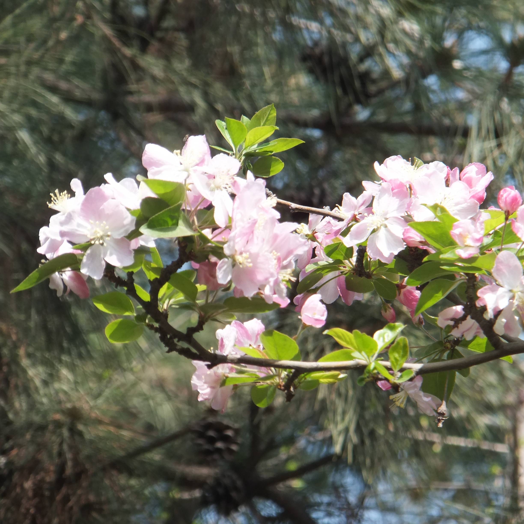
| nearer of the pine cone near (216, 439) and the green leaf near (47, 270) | green leaf |
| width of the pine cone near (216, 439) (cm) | 5 |
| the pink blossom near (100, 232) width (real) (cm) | 4 |
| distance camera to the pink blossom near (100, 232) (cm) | 44 |
